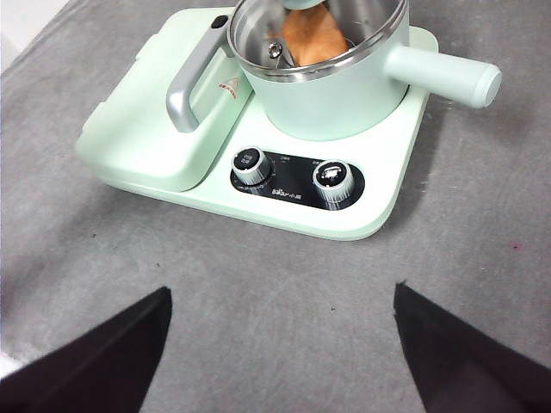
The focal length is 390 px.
If someone wants to set a spoon beside the lid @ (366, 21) on the side opposite the gripper, which side, right or left, in the camera's view should they use?
(A) right
(B) left
=> (A)
After mirroring the image left-to-right, is the lid on the left or right side?
(A) left
(B) right
=> (A)
